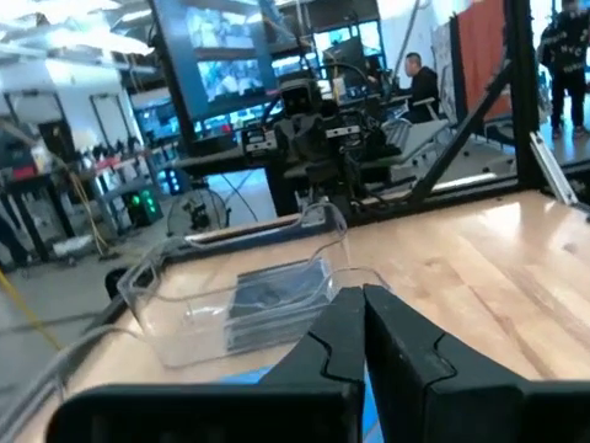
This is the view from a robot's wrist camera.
Q: What's the distance to the spot at 1,401 from the camera position? Answer in a sentence.
A: The spot at 1,401 appears at a camera distance of 2035 mm.
Q: Nearer to camera: the spot at 572,415, or the spot at 470,177? Answer in a sentence.
A: Measured from the camera, the closer of the spot at 572,415 and the spot at 470,177 is the spot at 572,415.
Q: Estimate, in the real 3D scene, the distance from the spot at 107,99 to the spot at 572,415. Answer in a sentence.
A: Going straight from the spot at 107,99 to the spot at 572,415 covers 5387 mm.
Q: I'd like the distance from the camera to the spot at 169,73. Answer in a sentence.
A: The distance between the lens and the spot at 169,73 is 1164 mm.
Q: Please tell me the depth of the spot at 15,179 as seen from the camera. Answer in a sentence.
A: The spot at 15,179 appears at a camera distance of 3920 mm.
